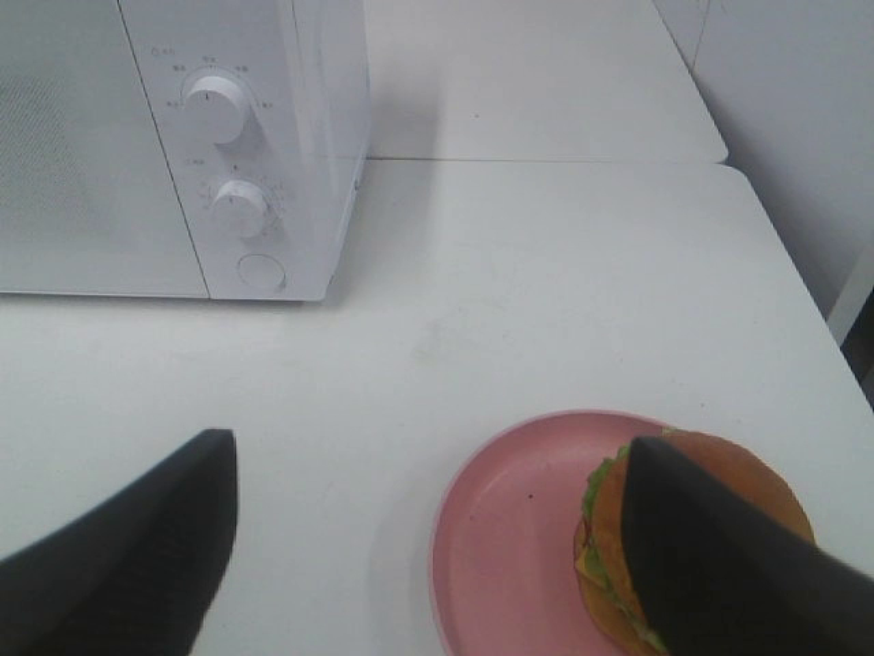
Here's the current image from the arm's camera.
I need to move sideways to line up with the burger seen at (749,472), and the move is 0.147 m right.
